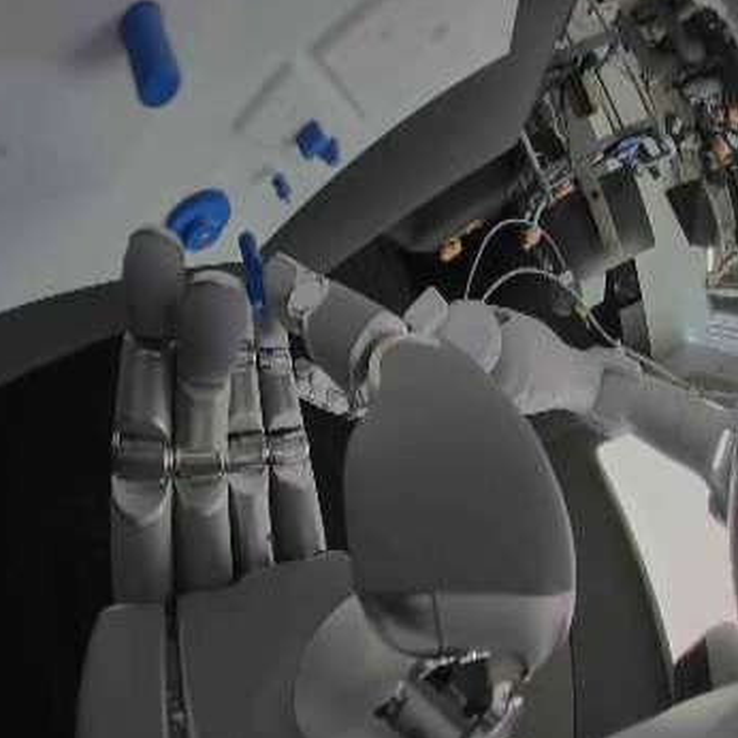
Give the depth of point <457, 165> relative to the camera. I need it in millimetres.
Estimated at 520 millimetres.
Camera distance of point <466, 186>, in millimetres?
Roughly 1276 millimetres from the viewpoint.
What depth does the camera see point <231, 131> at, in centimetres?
Close to 15.6 centimetres.
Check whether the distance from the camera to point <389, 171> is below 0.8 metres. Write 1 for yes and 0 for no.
1
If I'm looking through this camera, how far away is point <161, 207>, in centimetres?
Looks like 17.0 centimetres.
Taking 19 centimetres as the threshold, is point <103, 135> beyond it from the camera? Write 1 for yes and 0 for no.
0
